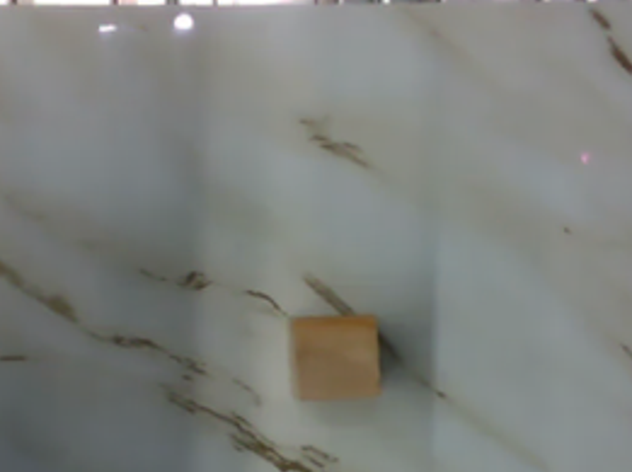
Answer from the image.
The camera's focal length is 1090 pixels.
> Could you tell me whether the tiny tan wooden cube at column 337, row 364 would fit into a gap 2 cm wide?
No
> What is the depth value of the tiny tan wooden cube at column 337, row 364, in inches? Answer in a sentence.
Measured from the camera, the tiny tan wooden cube at column 337, row 364 is 15.6 in away.
